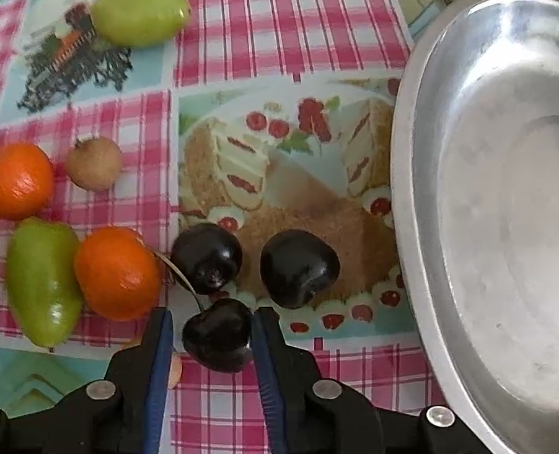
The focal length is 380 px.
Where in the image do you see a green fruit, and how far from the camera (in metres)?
[43,279], 0.127 metres

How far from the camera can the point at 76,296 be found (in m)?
0.14

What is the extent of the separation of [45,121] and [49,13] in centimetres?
9.6

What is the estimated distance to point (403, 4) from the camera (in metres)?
0.18

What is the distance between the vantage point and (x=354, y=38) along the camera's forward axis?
178 millimetres

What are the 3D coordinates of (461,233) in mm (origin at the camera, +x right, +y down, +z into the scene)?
(81, 3, 154)

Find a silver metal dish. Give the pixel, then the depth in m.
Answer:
[414,180], 0.129 m

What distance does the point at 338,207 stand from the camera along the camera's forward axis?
0.16 meters

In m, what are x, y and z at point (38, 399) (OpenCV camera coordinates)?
(-0.114, 0.087, 0.145)

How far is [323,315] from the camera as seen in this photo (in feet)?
0.49

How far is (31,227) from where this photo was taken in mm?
134

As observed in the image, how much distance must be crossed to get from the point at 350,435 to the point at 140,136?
0.16 m

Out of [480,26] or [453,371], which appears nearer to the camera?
[453,371]

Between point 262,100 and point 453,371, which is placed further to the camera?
point 262,100

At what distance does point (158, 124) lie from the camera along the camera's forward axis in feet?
0.57

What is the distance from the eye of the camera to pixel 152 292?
0.446 ft

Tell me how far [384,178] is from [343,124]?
0.101ft

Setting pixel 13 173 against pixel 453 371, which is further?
pixel 13 173

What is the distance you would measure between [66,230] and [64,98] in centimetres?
9.1

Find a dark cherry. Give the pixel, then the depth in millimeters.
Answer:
[217, 333], 127 millimeters
